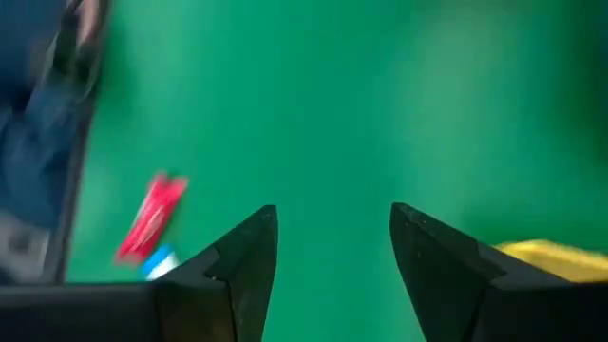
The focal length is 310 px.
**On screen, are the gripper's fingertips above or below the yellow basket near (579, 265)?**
Above.

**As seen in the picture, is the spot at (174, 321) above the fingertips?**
No.

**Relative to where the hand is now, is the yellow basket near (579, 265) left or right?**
Right.

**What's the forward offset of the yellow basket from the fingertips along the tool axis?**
0.062 m.

